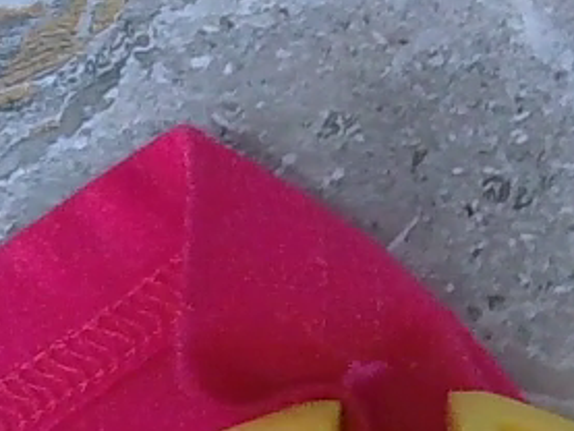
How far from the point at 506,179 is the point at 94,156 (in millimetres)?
53

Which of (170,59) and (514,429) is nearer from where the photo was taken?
(514,429)

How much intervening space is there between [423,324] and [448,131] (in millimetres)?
24

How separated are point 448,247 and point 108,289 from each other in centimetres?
4.3

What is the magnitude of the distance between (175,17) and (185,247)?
0.030 metres

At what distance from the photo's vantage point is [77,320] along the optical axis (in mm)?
107

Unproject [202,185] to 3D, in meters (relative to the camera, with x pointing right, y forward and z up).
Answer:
(-0.010, 0.100, 0.004)

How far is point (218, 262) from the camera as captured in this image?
0.097m

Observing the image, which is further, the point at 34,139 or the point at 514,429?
the point at 34,139

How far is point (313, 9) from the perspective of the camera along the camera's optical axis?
3.98 inches

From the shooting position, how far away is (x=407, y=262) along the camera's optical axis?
102mm

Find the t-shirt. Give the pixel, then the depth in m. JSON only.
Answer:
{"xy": [75, 357], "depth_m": 0.107}

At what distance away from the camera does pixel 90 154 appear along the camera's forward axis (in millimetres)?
109

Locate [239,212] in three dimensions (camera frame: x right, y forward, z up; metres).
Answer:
(-0.005, 0.098, 0.001)

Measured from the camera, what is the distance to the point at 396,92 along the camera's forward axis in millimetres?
100

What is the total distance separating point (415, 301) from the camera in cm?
9.6

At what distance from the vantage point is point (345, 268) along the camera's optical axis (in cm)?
9.6
